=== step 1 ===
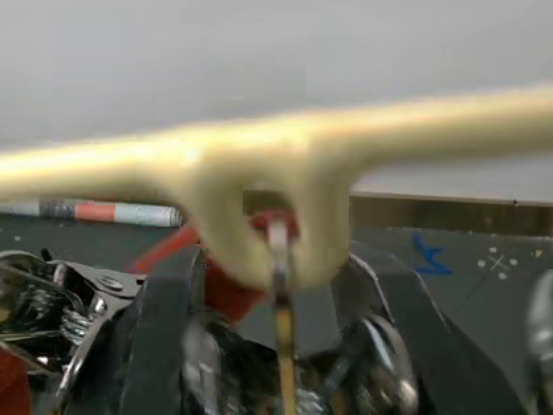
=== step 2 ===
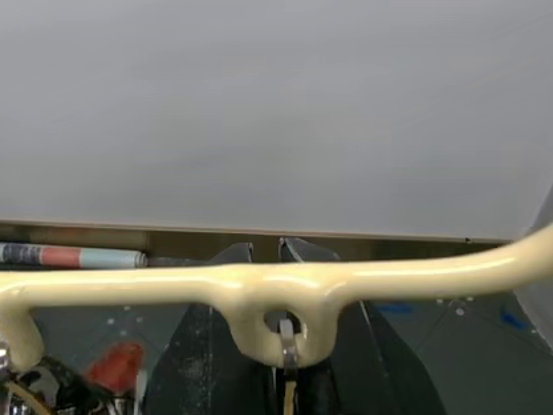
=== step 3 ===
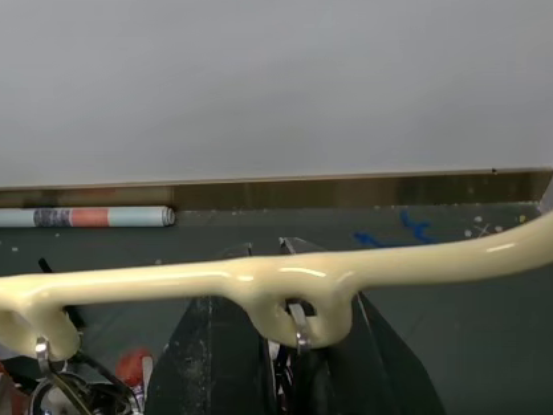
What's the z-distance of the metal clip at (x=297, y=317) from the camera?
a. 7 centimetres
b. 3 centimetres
a.
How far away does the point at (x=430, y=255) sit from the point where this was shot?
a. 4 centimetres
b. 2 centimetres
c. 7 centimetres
c.
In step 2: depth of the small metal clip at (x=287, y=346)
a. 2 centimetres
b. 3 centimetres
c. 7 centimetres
c.
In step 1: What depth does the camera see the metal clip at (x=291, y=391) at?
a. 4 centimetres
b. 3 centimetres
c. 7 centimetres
c.
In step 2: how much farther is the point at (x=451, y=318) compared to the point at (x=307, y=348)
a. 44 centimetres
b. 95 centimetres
b.
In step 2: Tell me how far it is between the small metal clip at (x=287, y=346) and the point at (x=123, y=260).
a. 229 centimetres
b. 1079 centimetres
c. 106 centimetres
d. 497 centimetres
c.
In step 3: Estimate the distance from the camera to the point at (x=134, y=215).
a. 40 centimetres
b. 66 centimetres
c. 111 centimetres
c.
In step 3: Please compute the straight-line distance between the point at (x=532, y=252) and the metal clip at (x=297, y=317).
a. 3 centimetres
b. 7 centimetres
a.
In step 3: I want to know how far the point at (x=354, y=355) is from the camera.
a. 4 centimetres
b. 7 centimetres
b.
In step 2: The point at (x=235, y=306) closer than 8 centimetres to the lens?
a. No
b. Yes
b.
